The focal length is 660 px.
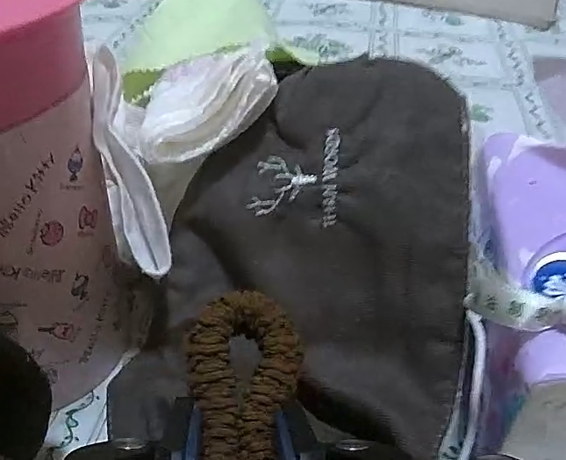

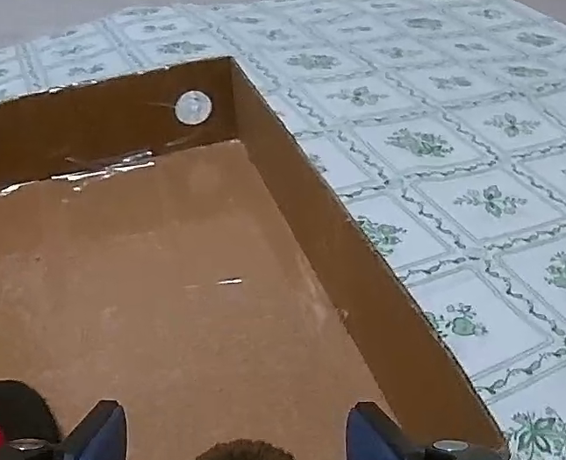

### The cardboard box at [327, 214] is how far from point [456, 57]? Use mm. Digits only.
422

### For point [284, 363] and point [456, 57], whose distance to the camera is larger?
point [456, 57]

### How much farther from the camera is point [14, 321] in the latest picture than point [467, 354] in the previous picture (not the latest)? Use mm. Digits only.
134

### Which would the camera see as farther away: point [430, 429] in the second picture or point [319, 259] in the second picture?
point [319, 259] in the second picture

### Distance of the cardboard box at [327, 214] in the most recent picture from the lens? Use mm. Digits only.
305

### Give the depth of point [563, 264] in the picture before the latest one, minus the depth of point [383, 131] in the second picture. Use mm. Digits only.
-328

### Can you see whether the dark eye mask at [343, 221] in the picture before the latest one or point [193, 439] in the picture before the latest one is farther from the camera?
dark eye mask at [343, 221] in the picture before the latest one

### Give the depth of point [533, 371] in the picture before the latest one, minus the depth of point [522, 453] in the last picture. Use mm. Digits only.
-108

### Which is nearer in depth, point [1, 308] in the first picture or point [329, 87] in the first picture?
point [1, 308] in the first picture

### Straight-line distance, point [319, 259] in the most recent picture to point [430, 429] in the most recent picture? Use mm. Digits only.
126

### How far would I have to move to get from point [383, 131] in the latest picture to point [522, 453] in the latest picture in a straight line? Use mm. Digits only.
301

